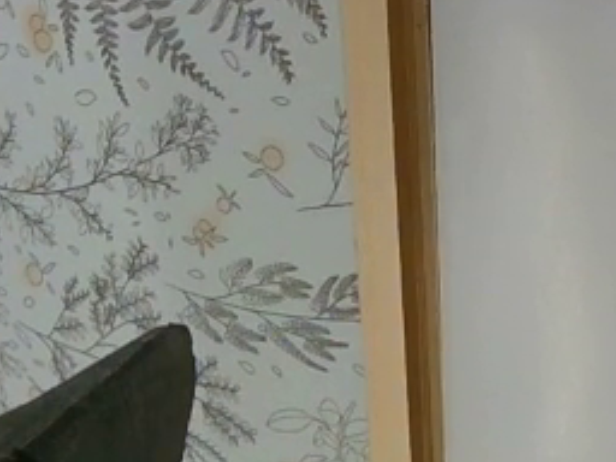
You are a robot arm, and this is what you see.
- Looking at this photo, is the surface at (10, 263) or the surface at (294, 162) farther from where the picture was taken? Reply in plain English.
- the surface at (10, 263)
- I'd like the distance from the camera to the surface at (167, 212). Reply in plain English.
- 34.1 cm from the camera.
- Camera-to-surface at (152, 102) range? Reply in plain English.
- Close to 33.1 cm.
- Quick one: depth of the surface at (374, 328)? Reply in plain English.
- About 27.4 cm.
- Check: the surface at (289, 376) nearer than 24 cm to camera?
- no
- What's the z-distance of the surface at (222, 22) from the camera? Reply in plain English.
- Close to 30.5 cm.
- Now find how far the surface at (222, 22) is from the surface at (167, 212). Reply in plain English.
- 7.2 cm or so.
